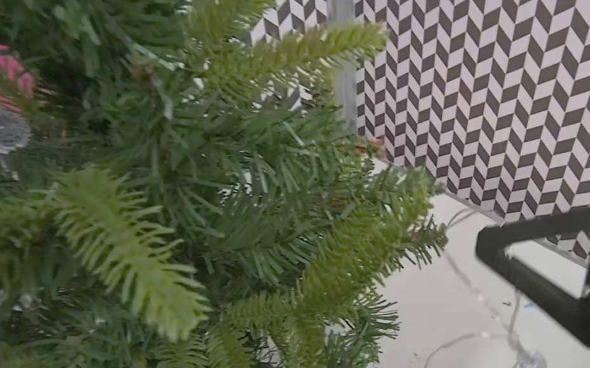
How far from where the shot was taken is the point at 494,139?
2.030 feet

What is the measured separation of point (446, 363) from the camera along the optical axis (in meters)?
0.407

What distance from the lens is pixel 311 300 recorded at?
173 mm

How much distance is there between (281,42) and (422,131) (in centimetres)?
60.0

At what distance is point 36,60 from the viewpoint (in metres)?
0.152

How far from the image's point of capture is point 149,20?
0.477 ft

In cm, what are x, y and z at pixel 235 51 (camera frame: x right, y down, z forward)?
(-1.9, -4.3, 16.9)

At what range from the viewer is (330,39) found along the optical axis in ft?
0.504

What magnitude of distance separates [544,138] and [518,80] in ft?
0.279

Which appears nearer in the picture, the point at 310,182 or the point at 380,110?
the point at 310,182

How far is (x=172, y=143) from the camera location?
0.529ft

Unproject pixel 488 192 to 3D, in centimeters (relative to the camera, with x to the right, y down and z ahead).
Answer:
(32.1, 1.1, 66.4)

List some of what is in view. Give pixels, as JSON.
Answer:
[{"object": "string light", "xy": [531, 367]}]

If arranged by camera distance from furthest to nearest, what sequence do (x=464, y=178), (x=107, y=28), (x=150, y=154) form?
(x=464, y=178) > (x=150, y=154) > (x=107, y=28)

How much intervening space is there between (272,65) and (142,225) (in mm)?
71

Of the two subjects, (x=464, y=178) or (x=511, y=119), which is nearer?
(x=511, y=119)

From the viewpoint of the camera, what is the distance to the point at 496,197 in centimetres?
65.4

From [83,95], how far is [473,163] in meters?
0.618
